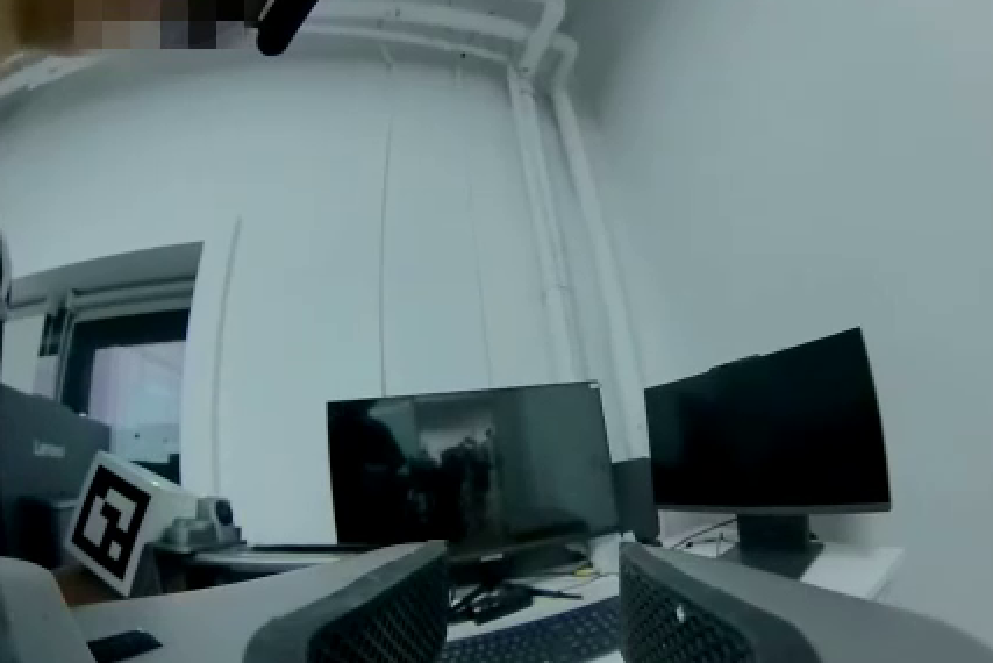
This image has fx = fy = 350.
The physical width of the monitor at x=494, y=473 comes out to 353 mm.
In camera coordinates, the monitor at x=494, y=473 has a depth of 736 mm.
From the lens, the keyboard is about 440 mm away.
